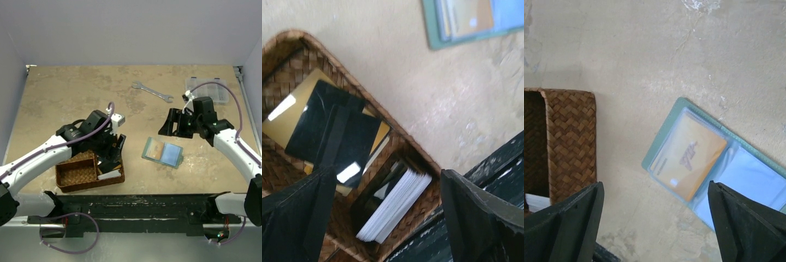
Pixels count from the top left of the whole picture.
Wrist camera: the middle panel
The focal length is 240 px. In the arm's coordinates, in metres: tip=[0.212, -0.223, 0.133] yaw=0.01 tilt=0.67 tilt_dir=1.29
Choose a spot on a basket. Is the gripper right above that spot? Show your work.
Basket: at (290, 35)
Where the gripper would land: (368, 133)
Offset right in the image ≈ -0.060 m
Offset up in the image ≈ 0.086 m
Image right, in the arm's axes = (cos(yaw), sin(yaw)) = (cos(0.01), sin(0.01)) = (1.000, 0.010)
Image up, in the arm's axes = (-sin(yaw), cos(yaw)) = (-0.010, 1.000)
Move = offset right × image right + offset up × image up = -0.060 × (1.000, 0.010) + 0.086 × (-0.010, 1.000) = (-0.061, 0.085) m
Goal = tip + move = (0.212, -0.223) + (-0.061, 0.085) = (0.151, -0.138) m
Distance to move = √((-0.061)² + 0.085²) = 0.105 m
Lined up (within 0.02 m)? 0.105 ≥ 0.02, so no
